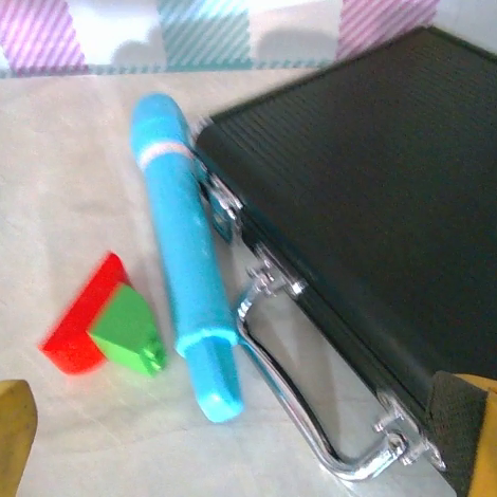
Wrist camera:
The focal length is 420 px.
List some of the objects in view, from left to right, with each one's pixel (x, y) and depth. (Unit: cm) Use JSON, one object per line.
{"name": "red block", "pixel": [69, 345], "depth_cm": 20.3}
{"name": "green block", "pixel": [125, 330], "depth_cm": 20.4}
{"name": "blue marker", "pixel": [206, 334], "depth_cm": 20.2}

